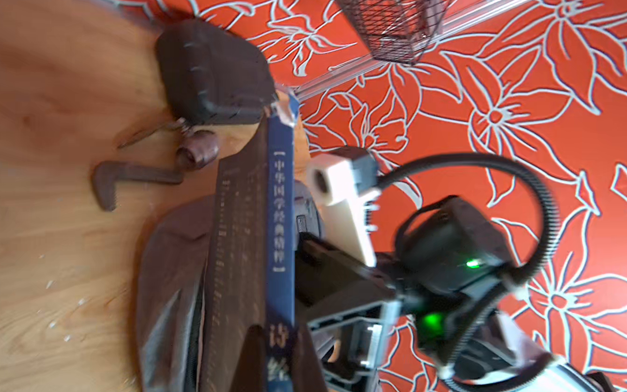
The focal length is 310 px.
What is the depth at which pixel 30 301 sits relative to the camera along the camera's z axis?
241 mm

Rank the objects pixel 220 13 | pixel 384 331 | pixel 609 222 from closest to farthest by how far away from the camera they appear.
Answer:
pixel 384 331 < pixel 220 13 < pixel 609 222

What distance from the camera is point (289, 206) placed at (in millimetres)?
92

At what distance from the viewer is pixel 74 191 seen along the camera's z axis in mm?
286

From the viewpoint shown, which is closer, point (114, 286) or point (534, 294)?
point (114, 286)

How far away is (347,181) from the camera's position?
232 millimetres

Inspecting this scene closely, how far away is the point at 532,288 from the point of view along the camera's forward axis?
813 mm

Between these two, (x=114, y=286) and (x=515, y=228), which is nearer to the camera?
(x=114, y=286)

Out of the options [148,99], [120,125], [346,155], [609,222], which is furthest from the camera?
[609,222]

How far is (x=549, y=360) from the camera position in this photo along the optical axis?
352mm

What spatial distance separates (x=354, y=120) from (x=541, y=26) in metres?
0.461

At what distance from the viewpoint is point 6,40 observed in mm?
249

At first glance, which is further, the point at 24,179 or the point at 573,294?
the point at 573,294

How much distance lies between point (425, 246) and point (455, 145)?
2.088 feet

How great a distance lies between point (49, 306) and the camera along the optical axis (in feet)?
0.829

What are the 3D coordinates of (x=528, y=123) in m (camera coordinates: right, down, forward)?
(0.488, -0.161, 0.779)

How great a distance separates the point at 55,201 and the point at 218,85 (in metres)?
0.250

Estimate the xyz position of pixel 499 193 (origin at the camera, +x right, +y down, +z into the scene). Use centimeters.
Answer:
(43.5, -1.1, 81.4)

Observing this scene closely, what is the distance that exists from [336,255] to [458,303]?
120 millimetres

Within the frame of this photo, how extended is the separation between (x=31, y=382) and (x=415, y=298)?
0.321m

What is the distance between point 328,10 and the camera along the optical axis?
59.5 centimetres

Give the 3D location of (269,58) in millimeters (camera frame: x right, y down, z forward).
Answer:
(-104, -300, 694)

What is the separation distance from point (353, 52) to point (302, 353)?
2.798 feet
